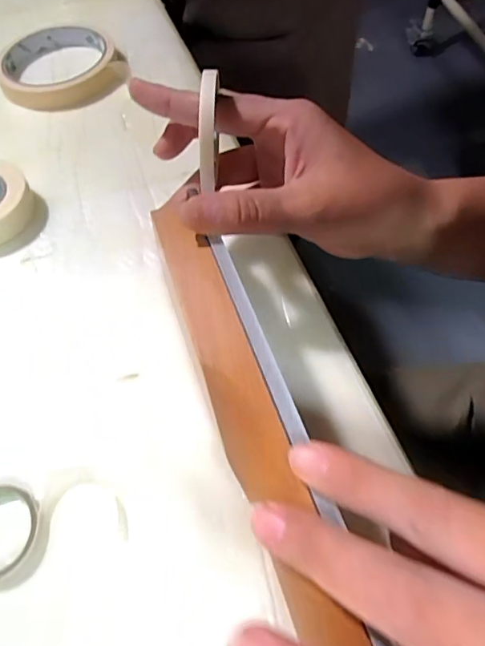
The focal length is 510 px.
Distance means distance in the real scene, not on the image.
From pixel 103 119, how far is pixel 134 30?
0.376 ft

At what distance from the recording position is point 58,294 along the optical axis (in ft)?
0.900

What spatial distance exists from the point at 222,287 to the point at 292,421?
0.200 feet

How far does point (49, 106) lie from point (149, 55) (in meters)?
0.096

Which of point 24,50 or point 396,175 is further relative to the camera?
point 24,50

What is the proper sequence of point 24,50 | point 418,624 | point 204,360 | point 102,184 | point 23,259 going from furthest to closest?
point 24,50
point 102,184
point 23,259
point 204,360
point 418,624

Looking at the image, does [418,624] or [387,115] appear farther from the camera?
[387,115]

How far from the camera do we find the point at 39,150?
1.081 ft

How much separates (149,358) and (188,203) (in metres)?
0.083

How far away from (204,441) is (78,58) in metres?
0.337

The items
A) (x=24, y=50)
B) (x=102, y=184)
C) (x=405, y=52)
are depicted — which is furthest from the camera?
(x=405, y=52)

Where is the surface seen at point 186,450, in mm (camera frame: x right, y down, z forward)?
(-26, 56, 237)

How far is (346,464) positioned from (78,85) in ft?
1.040

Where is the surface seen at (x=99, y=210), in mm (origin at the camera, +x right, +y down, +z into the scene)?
(-88, -70, 305)

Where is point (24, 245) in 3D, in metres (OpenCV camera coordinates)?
(-0.129, -0.046, 0.291)

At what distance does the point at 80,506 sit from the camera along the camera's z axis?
222 millimetres

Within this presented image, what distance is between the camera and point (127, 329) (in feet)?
0.865

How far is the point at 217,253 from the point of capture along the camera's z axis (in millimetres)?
221

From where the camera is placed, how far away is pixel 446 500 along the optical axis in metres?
0.158

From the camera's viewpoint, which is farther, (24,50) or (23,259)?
(24,50)

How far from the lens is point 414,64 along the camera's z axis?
1.545m

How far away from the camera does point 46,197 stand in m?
0.311

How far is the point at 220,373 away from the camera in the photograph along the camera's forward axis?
0.638 feet
